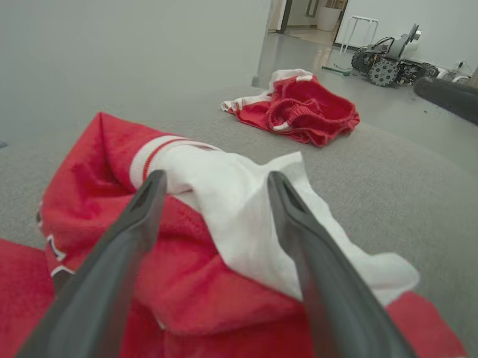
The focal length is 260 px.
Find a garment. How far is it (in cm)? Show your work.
Position in the image: (298, 110)
Edge pixels: (282, 134), (304, 70)
Apparent size = √((304 - 282)² + (134 - 70)²) = 68 px
Actual size ≈ 9.3 cm
Distance = focal length · actual size / apparent size = 260 · 9.3 / 68 = 35.6 cm
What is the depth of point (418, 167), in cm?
34.4
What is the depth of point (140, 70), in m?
0.672
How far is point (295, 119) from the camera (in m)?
0.332
